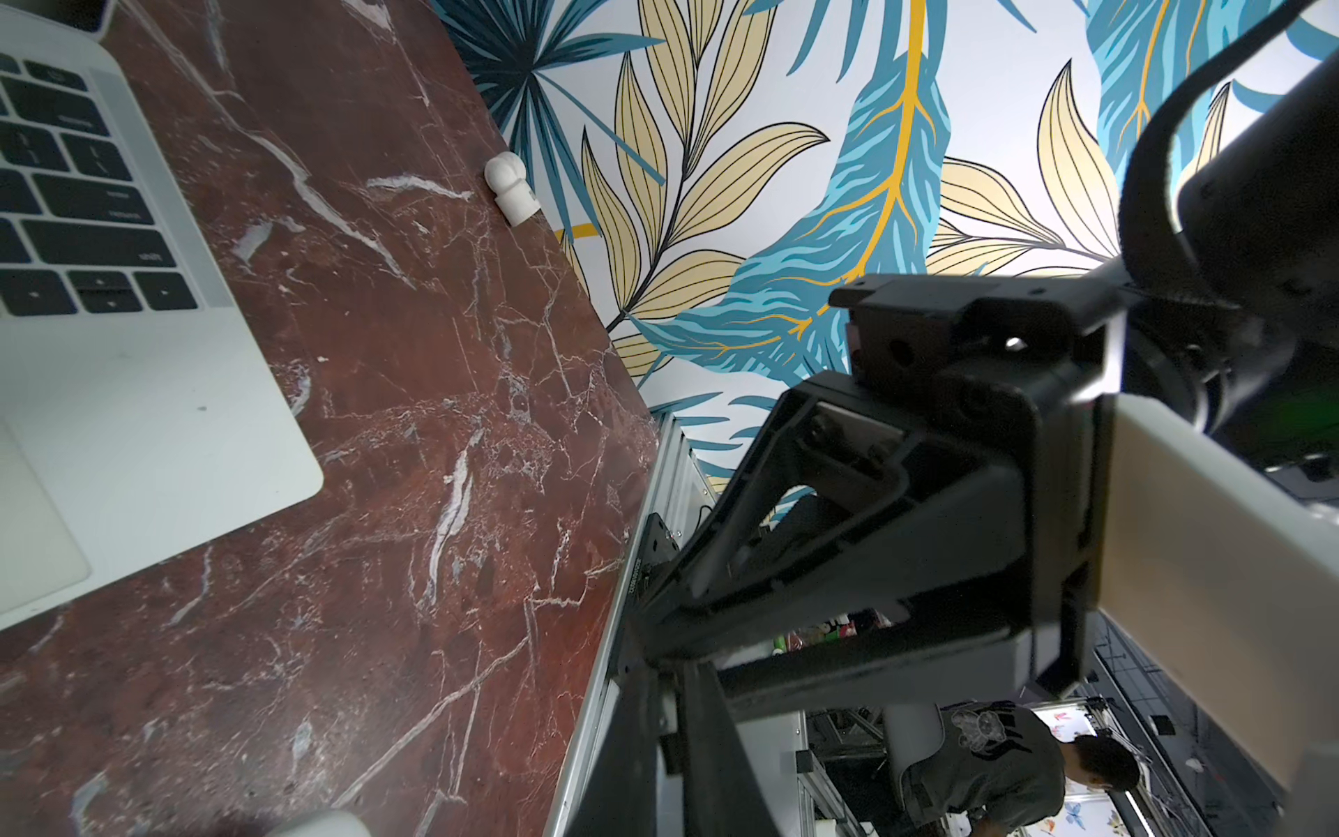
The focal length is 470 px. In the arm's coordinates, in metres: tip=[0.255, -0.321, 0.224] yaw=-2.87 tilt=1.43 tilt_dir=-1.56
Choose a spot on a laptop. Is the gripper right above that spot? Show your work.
Laptop: pixel (155, 448)
Spot straight below the gripper: (144, 794)
Error right in the image ≈ -0.068 m (measured in the arm's xy plane; from this camera angle, the point appears right of the landing spot)
Error up in the image ≈ 0.095 m
Image right, in the arm's axes = (cos(yaw), sin(yaw)) = (cos(-2.87), sin(-2.87)) = (-0.963, -0.268)
Image up, in the arm's axes = (-sin(yaw), cos(yaw)) = (0.268, -0.963)
Move = error right × image right + error up × image up = -0.068 × (-0.963, -0.268) + 0.095 × (0.268, -0.963) = (0.091, -0.073) m
Goal = tip + move = (0.255, -0.321) + (0.091, -0.073) = (0.346, -0.394) m
Distance to move = √(0.091² + (-0.073)²) = 0.117 m
Lined up (within 0.02 m)? 0.117 ≥ 0.02, so no
